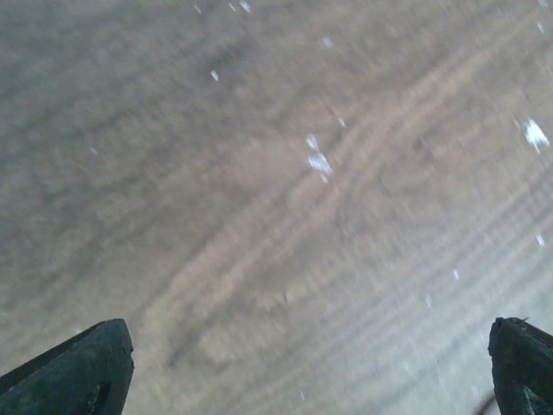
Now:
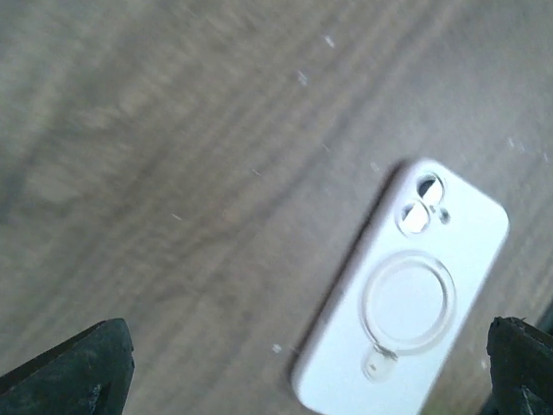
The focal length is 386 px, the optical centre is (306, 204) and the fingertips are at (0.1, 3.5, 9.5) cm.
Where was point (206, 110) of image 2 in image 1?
[349, 311]
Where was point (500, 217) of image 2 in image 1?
out of view
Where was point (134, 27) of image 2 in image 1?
[311, 236]
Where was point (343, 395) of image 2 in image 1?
out of view
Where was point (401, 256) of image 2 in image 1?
out of view
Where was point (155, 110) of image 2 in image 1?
[310, 303]
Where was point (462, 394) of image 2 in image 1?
out of view
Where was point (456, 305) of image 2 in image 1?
out of view
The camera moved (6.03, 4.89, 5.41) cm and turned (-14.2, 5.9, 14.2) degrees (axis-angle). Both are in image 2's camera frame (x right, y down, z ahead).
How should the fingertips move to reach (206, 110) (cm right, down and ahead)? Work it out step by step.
Match in image 1: (349, 311)
Lens distortion: small
Without the rotation = (349, 311) rotated by (14.2, -5.9, -14.2) degrees = (321, 205)
Disparity in x = 321 − 206 = 115 px
Pixels from centre = 321 − 306 = 15 px
Depth = (focal length × move right − pixels from centre × move ahead) / disparity = (386 × 6.03 − 15 × 5.41) / 115 = (2327.58 − 81.15) / 115 = 2246.43 / 115 = 19.5 cm
Right of the camera = (x − centre x) × depth / focal length = (206 − 306) × 19.5 / 386 = -5.1 cm
Down from the camera = (y − centre y) × depth / focal length = (110 − 204) × 19.5 / 386 = -4.7 cm
From the fingertips = (right, down, depth) − fingertips = (-5.1, -4.7, 19.5) − (0.1, 3.5, 9.5) = (-5.2, -8.2, 10.0) cm
Between the fingers? no
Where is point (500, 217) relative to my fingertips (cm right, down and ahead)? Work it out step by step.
Match in image 1: out of view, so can't triangulate
Depth by eye ≈ 22.8 cm
Right of the camera = (x − centre x) × depth / focal length = (500 − 306) × 22.8 / 386 = 11.5 cm
Down from the camera = (y − centre y) × depth / focal length = (217 − 204) × 22.8 / 386 = 0.8 cm
From the fingertips = (right, down, depth) − fingertips = (11.5, 0.8, 22.8) − (0.1, 3.5, 9.5) = (11.4, -2.7, 13.3) cm
Between the fingers? no
